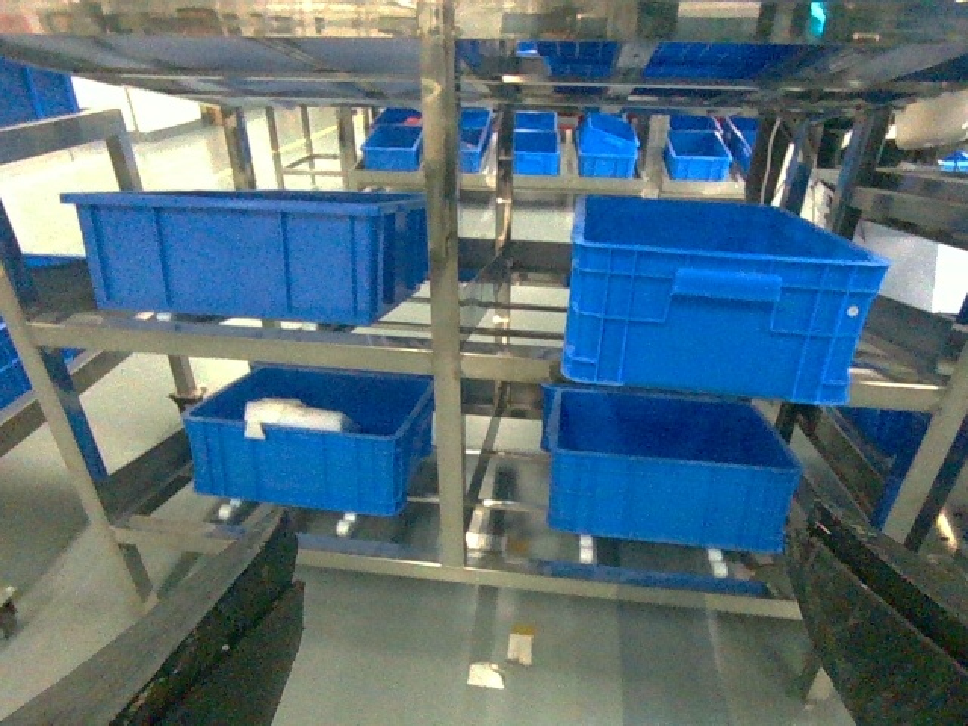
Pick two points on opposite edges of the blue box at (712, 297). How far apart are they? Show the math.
Physical span ≈ 30.3 cm
Edges: (573, 284), (866, 312)
Span in pixels = √((866 − 573)² + (312 − 284)²) = 294 px
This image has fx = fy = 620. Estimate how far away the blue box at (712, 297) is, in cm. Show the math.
Distance from the camera = focal length × physical span ÷ span in pixels = 620 × 30.3 ÷ 294 = 63.9 cm
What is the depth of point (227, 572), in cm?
8.0
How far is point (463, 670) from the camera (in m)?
1.143
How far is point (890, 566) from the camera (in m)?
0.080
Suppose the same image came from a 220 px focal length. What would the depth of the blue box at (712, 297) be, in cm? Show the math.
Distance from the camera = focal length × physical span ÷ span in pixels = 220 × 30.3 ÷ 294 = 22.7 cm
